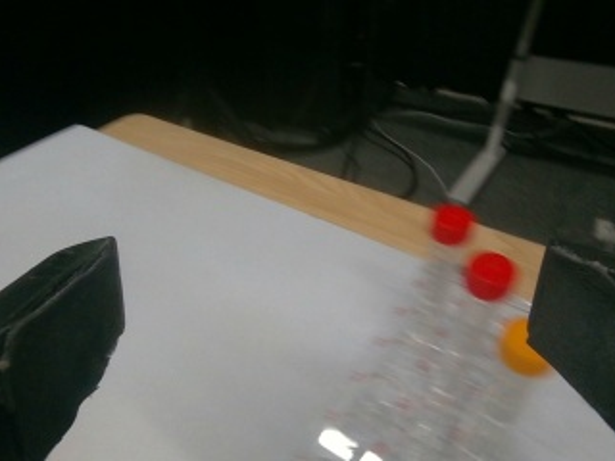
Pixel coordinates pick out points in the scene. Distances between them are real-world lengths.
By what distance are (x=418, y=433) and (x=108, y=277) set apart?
0.522 ft

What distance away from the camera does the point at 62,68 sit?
40.12 inches

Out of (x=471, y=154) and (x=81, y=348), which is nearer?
(x=81, y=348)

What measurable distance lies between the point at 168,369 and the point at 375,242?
0.205m

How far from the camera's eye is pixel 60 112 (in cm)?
104.0

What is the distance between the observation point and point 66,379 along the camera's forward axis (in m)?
0.065

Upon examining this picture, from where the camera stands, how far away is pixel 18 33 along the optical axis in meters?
0.886

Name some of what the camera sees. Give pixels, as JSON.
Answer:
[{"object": "clear plastic rack", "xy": [441, 385]}]

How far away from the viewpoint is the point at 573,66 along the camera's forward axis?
1.375 meters

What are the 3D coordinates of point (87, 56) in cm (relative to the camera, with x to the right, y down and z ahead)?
(-59.4, -47.0, 108.7)

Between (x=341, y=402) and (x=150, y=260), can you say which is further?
(x=150, y=260)

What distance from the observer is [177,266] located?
14.33 inches

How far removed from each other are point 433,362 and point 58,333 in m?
0.187

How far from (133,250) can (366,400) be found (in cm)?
24.5

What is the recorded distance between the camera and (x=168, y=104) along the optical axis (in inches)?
59.25

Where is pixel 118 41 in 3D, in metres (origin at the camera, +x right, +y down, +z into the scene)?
(-0.553, -0.553, 1.181)

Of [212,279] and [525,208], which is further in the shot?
[525,208]

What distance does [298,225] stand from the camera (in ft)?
1.323
